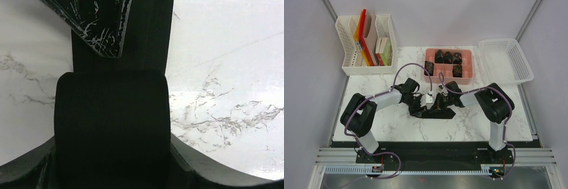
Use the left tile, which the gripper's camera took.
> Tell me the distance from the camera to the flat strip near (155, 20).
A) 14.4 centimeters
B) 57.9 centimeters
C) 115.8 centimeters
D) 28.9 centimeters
A) 14.4 centimeters
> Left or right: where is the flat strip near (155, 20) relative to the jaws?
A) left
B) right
B) right
